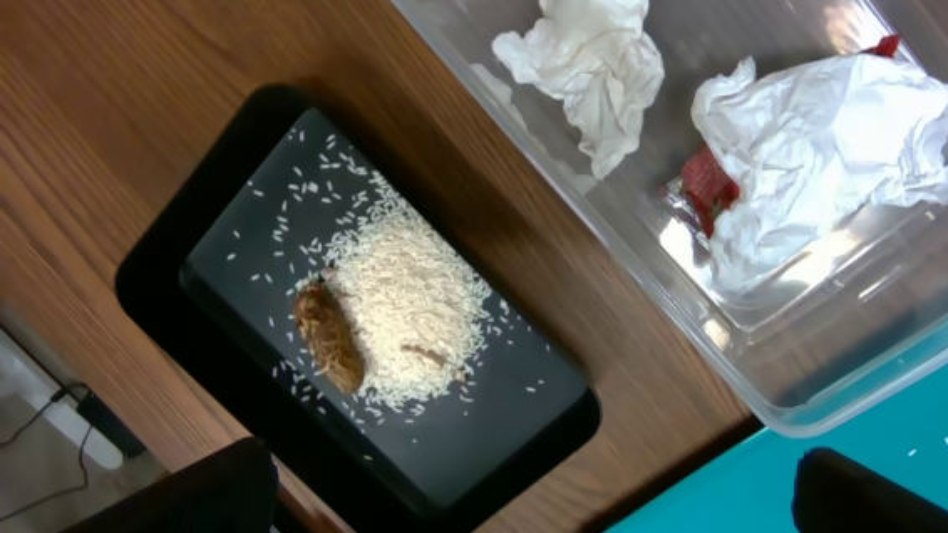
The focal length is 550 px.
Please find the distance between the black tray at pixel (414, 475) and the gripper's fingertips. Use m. I estimate 0.317 meters.
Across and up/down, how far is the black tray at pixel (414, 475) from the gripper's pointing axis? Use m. You'd move 0.087 meters to the left and 0.221 meters down.
